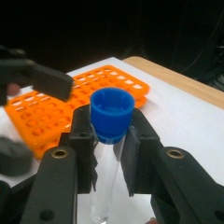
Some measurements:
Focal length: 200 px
Query: Give the depth of the spot at (106,18) relative to the camera. Answer in feet.
Result: 4 feet
Query: Give an estimate of the distance between the spot at (137,33) and the spot at (74,45). Answer in feet.
Result: 2 feet
Query: What's the depth to the spot at (29,31)? Answer in feet.
Result: 3 feet
Query: Check whether the distance from the camera to the spot at (160,197) exceeds 0.1 feet.
Result: Yes
